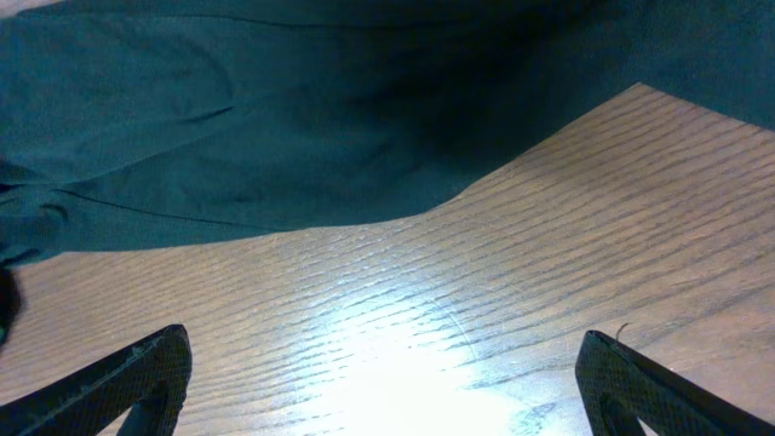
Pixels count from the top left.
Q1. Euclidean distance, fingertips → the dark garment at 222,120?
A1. 17.1cm

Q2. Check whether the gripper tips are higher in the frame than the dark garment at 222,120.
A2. no

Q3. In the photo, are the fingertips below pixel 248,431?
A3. no

